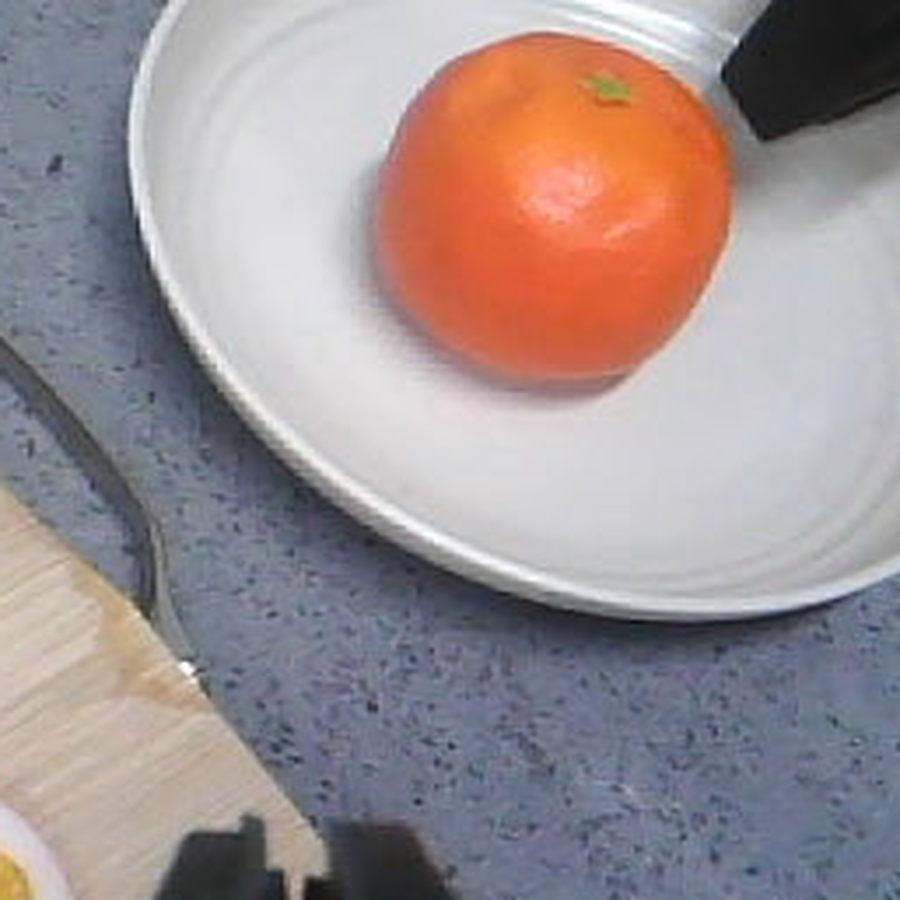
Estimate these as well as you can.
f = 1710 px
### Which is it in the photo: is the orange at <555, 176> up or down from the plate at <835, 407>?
Up.

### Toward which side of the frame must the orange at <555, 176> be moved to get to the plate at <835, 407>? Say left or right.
Right.

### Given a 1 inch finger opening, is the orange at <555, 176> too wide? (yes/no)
Yes.

